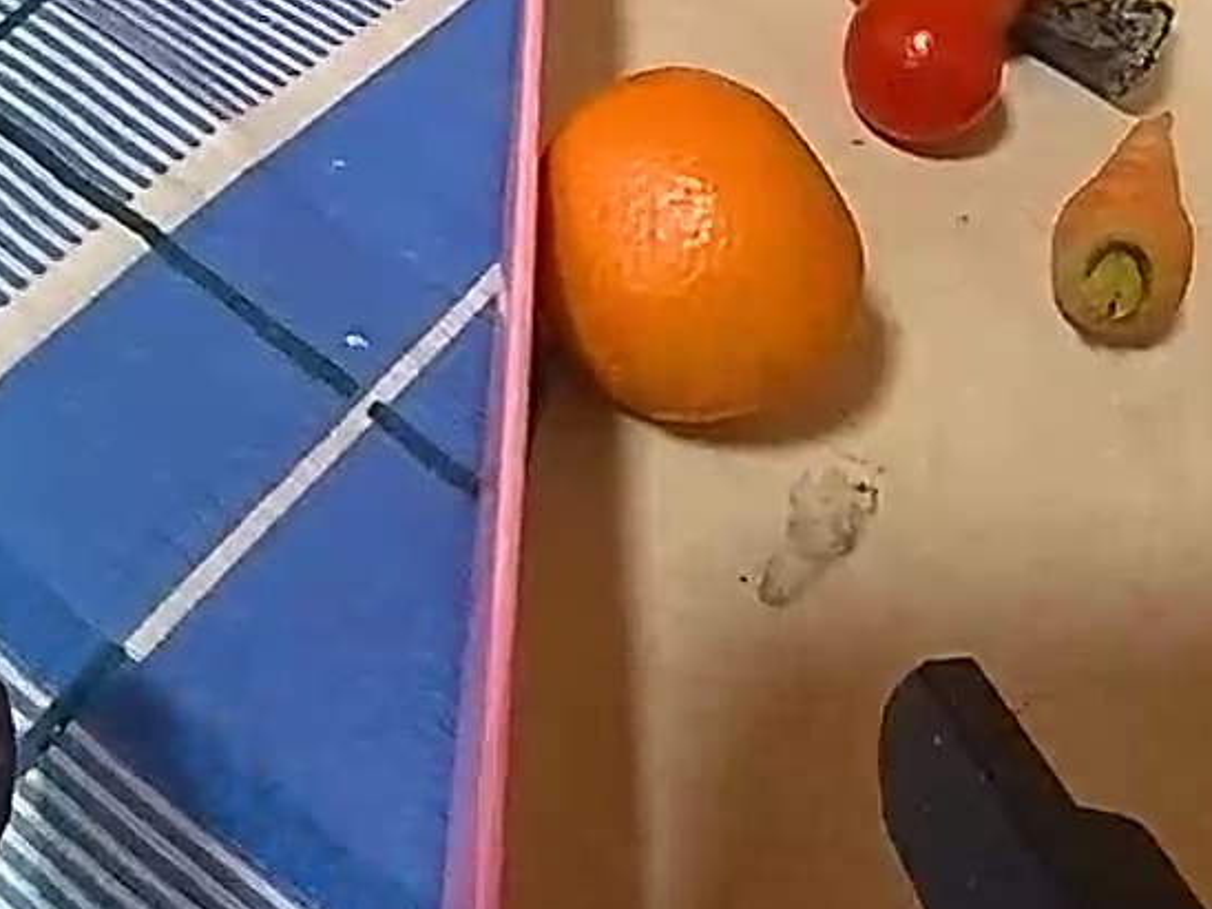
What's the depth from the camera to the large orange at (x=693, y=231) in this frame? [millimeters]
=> About 140 mm
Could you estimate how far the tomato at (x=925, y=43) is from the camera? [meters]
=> About 0.191 m
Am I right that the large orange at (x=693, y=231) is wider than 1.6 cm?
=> Yes
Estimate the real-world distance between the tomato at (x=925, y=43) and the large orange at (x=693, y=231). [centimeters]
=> About 7.5 cm
